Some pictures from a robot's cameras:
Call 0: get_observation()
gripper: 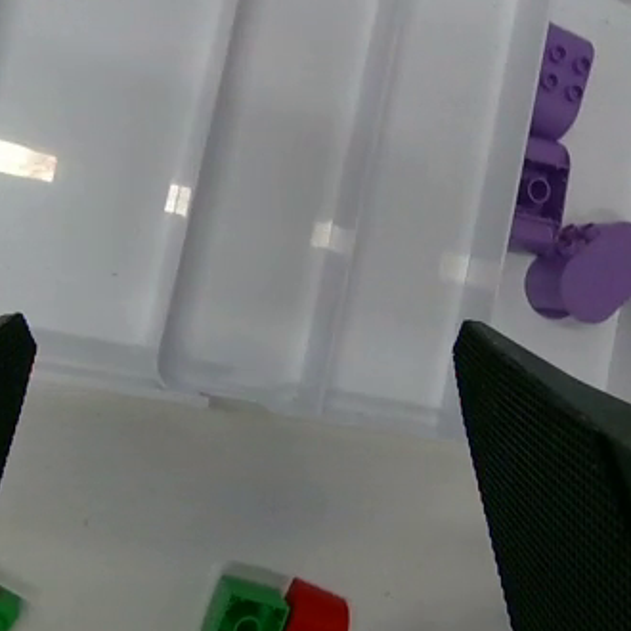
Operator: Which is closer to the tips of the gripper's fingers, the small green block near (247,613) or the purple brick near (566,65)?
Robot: small green block
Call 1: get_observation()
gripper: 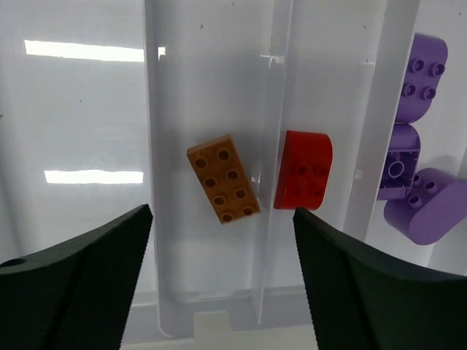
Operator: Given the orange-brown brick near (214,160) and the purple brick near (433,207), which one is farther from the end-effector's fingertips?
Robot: purple brick
